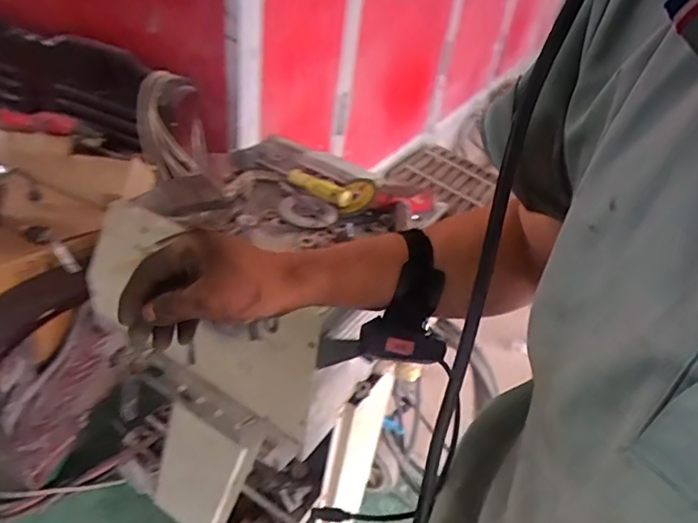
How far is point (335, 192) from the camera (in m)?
0.858
